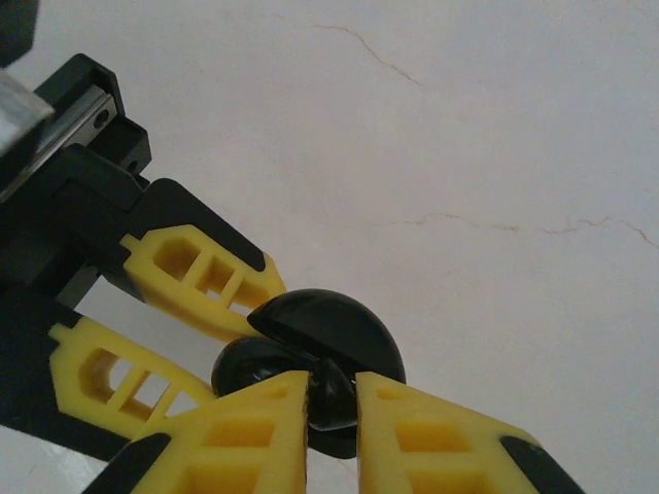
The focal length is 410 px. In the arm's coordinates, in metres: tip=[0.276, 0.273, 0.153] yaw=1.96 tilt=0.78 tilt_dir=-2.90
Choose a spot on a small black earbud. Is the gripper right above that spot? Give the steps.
Small black earbud: at (330, 389)
Where the gripper would land: (332, 391)
Offset right in the picture ≈ 0.000 m
Offset up in the picture ≈ 0.000 m
Picture right, in the arm's axes = (cos(yaw), sin(yaw)) = (cos(1.96), sin(1.96)) = (-0.379, 0.925)
Picture up, in the arm's axes = (-sin(yaw), cos(yaw)) = (-0.925, -0.379)
Move = offset right × picture right + offset up × picture up = 0.000 × (-0.379, 0.925) + 0.000 × (-0.925, -0.379) = (0.000, 0.000) m
Goal = tip + move = (0.276, 0.273) + (0.000, 0.000) = (0.276, 0.273) m
Length of the move = √(0.000² + 0.000²) = 0.000 m
Lined up (within 0.02 m)? 0.000 < 0.02, so yes
